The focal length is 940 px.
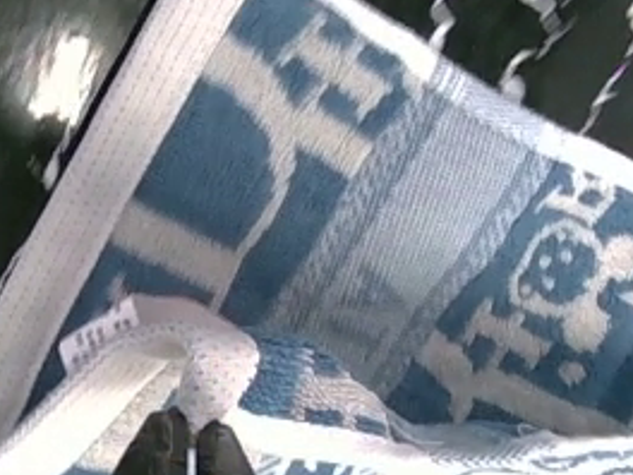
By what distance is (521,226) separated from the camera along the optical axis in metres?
0.241

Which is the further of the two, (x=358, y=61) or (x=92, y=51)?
(x=358, y=61)

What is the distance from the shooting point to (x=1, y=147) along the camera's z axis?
7.22 inches

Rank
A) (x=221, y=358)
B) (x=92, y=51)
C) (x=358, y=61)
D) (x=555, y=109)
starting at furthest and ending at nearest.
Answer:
1. (x=555, y=109)
2. (x=358, y=61)
3. (x=92, y=51)
4. (x=221, y=358)

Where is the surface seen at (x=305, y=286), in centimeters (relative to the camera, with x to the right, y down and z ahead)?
(-0.3, 1.2, 22.2)

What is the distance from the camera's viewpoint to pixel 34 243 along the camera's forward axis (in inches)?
7.61

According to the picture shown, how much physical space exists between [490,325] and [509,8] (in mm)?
79

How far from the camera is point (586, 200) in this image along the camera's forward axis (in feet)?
0.806

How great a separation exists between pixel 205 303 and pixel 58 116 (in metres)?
0.055

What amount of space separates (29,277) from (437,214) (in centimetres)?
9.7

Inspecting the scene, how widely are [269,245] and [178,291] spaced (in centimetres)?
2.3

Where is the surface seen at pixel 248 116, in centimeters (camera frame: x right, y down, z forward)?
(-1.5, -2.6, 20.2)

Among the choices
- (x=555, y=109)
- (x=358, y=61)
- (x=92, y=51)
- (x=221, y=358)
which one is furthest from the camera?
(x=555, y=109)

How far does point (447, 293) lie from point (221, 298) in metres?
0.059

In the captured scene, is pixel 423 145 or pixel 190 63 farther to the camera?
pixel 423 145

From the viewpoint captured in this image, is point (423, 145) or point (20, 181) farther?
point (423, 145)

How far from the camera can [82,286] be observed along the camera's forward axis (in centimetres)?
20.0

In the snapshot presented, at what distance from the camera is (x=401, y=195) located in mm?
224

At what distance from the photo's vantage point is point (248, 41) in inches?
7.75

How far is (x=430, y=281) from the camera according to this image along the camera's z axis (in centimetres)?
23.6

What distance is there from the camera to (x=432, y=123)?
22.1cm

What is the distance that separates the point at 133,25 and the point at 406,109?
6.5 cm

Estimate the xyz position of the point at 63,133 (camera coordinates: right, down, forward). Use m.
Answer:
(-0.051, -0.021, 0.188)
